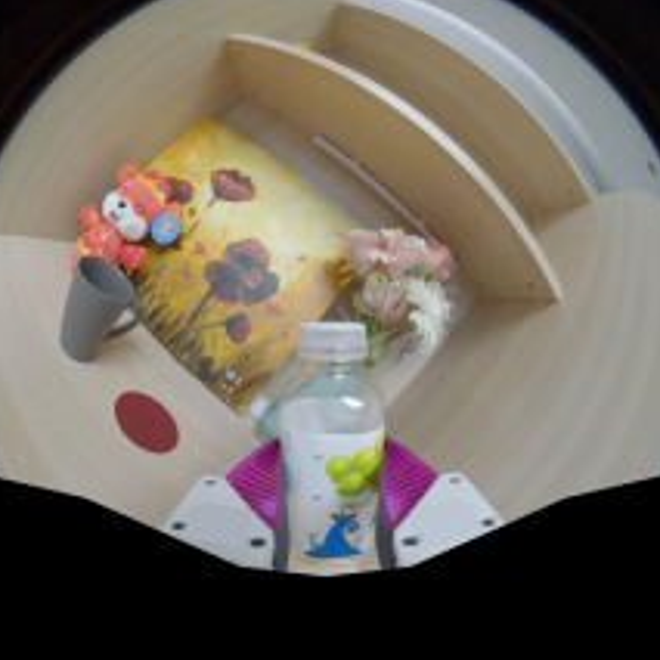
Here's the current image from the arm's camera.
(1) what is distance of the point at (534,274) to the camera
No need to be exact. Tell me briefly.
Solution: Maybe 13 in.
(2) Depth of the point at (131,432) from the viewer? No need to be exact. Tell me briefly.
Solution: 8 in, roughly.
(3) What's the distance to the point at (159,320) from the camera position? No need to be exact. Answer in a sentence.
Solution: I'd say 16 in.
